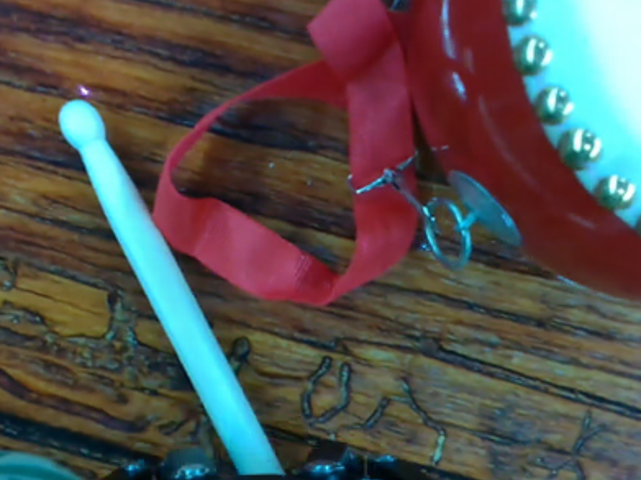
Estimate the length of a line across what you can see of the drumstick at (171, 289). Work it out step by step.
Physical size ≈ 1.5 cm
Edges: (149, 301), (185, 282)
Apparent size = √((185 − 149)² + (301 − 282)²) = 41 px
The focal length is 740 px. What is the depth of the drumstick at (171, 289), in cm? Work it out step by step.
Depth = focal length × physical size / apparent size = 740 × 1.5 / 41 = 27.1 cm
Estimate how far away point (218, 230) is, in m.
0.273
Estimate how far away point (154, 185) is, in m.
0.284
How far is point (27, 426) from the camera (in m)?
0.282
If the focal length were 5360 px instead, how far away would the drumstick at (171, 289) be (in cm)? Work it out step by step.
Depth = focal length × physical size / apparent size = 5360 × 1.5 / 41 = 196.1 cm
